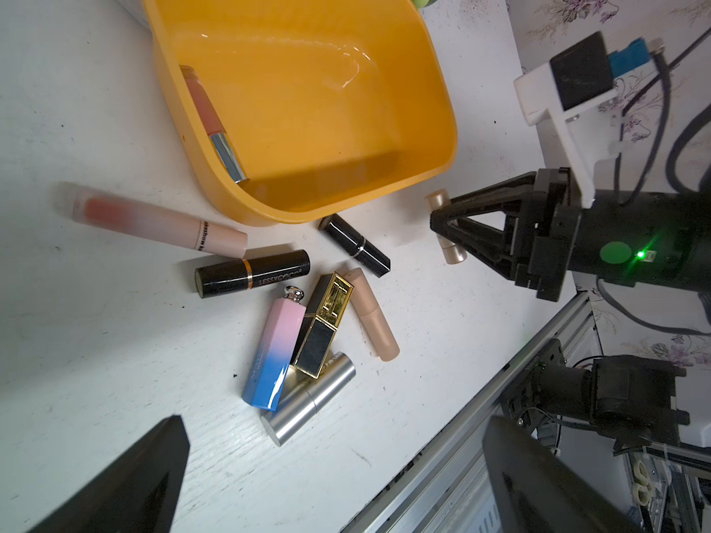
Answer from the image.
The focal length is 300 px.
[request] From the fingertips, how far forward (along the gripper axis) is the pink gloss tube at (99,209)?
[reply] 9.5 cm
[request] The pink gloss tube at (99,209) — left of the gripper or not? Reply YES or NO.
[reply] YES
